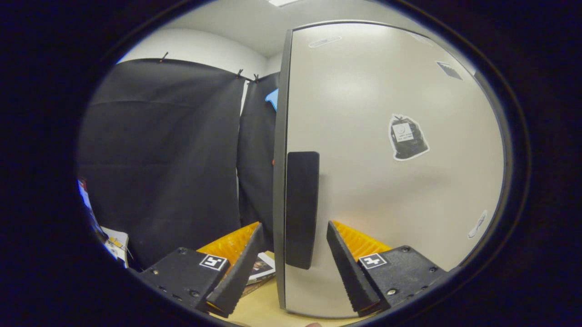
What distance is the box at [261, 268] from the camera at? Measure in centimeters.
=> 32.9cm.
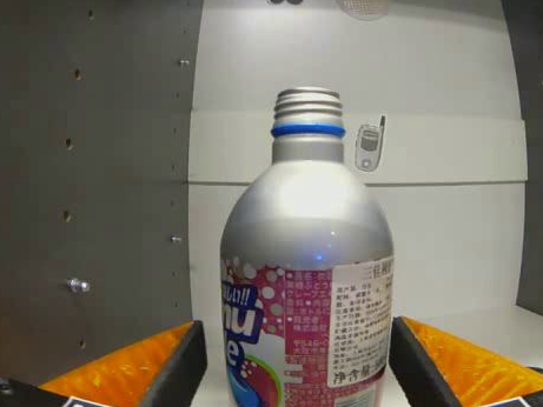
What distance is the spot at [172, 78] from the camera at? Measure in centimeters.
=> 26.9cm.
